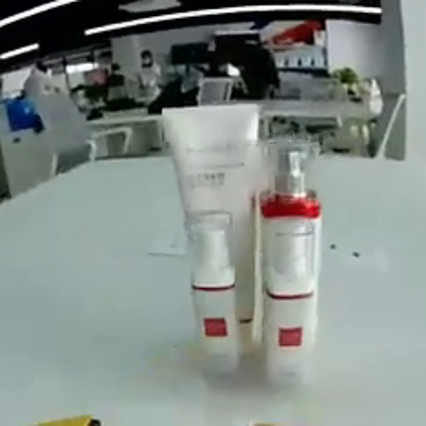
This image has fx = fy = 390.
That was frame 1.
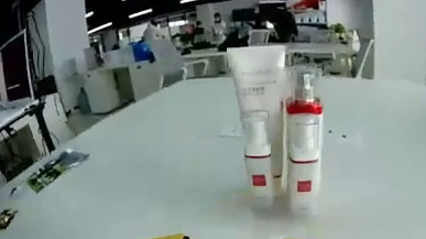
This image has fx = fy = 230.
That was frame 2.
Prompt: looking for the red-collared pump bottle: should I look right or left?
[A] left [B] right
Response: [B]

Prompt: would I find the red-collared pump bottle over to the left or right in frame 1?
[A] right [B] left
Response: [A]

